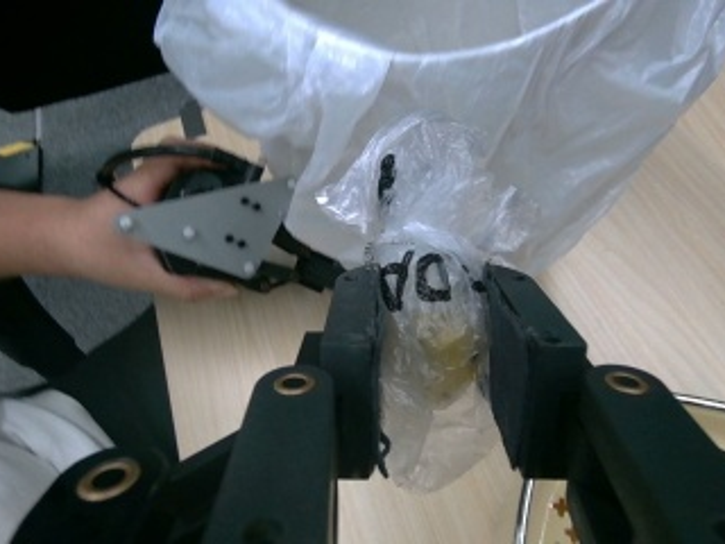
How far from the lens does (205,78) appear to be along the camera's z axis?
0.671 ft

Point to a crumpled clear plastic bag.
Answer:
[429,214]

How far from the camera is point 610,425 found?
6.1 centimetres

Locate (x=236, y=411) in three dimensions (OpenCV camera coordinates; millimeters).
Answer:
(-90, 100, 359)

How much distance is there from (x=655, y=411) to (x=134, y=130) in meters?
1.55

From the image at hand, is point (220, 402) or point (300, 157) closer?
point (300, 157)

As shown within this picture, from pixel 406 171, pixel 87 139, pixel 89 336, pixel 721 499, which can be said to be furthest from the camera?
pixel 87 139

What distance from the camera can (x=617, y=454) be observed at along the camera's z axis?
0.193 ft

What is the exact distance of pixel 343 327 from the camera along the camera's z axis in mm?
80

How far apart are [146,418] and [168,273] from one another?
0.590 ft

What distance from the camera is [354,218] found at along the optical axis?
12.7 cm

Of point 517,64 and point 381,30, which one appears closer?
point 517,64

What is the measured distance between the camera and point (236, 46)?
0.598 ft

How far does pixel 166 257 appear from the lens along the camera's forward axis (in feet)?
0.99

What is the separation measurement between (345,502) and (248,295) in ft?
0.57

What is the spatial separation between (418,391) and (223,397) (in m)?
0.30

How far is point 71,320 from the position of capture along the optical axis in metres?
1.15

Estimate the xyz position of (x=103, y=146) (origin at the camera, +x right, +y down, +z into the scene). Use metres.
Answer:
(-0.714, -0.348, 1.390)
